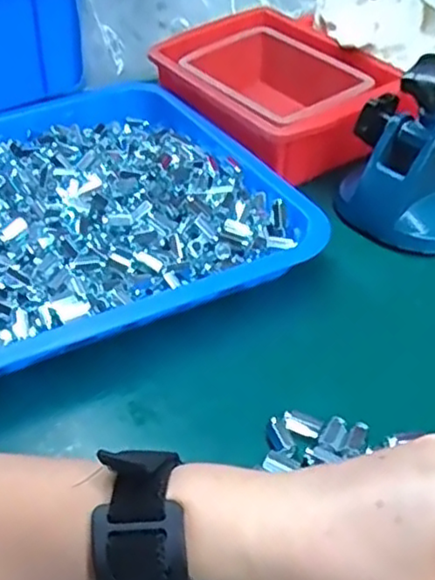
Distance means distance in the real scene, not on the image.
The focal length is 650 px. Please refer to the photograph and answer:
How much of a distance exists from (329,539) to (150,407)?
7.07 inches

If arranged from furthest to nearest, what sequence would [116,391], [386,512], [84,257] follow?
[84,257], [116,391], [386,512]

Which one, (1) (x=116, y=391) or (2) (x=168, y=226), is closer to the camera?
(1) (x=116, y=391)

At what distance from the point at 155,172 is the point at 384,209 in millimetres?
169

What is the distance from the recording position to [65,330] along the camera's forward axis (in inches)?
15.01

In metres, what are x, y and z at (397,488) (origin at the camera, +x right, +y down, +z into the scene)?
(0.061, 0.068, 0.225)

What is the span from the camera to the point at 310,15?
688 mm

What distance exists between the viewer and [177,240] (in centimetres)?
46.8

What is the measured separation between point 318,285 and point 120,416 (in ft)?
0.575

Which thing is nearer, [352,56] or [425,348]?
[425,348]

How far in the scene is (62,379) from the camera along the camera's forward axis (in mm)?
411

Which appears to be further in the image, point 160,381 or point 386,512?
point 160,381

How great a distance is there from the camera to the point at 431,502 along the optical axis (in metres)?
0.218

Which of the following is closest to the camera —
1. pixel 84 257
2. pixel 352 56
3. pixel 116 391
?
pixel 116 391

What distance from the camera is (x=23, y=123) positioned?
1.949 feet

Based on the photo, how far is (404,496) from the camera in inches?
8.73

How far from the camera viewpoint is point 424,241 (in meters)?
0.502

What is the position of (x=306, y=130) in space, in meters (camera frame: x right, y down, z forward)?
(0.063, -0.116, 0.521)

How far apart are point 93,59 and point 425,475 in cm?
57.5

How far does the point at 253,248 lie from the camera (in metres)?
0.471

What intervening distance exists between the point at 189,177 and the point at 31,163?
130 mm

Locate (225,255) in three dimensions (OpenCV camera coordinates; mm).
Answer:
(4, -23, 469)

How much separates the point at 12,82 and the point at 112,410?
41.3cm
